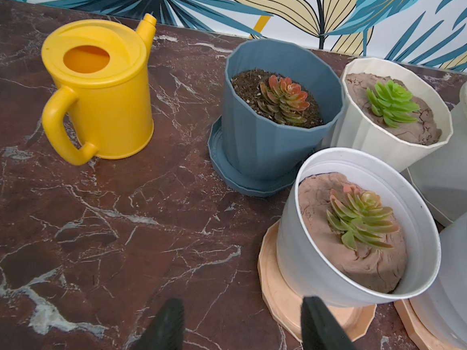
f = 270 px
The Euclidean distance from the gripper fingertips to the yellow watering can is 24.2 centimeters.
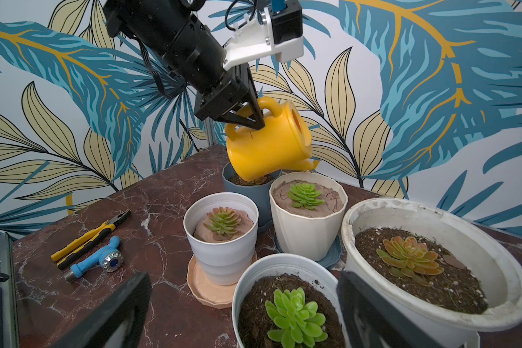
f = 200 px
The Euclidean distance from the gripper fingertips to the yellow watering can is 22.8 centimeters.
